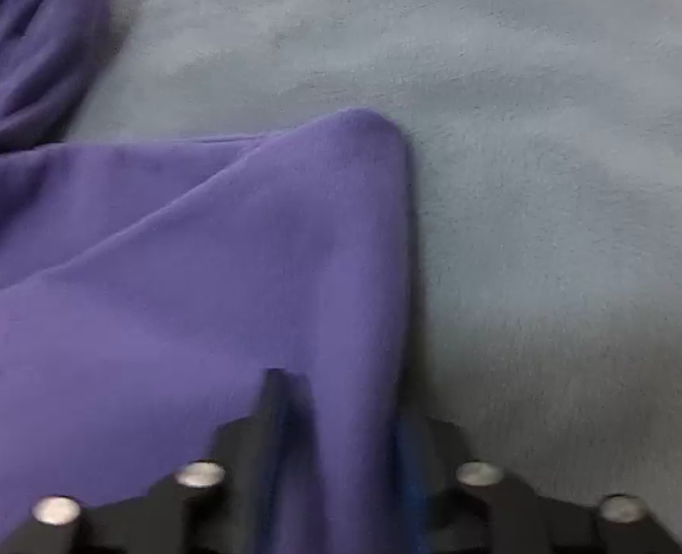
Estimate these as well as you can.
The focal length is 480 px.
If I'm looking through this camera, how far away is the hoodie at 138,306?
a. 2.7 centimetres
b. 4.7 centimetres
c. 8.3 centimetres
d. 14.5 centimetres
d

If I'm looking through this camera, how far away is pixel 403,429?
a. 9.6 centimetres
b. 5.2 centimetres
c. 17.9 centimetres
a

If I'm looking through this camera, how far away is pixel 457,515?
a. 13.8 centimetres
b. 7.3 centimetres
b

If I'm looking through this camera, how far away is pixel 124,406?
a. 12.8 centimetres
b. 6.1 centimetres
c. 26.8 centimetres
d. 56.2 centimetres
a

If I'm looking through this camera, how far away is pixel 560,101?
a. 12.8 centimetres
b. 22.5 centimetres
a

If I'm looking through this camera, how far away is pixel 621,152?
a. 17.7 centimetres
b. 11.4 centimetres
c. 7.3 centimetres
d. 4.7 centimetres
b

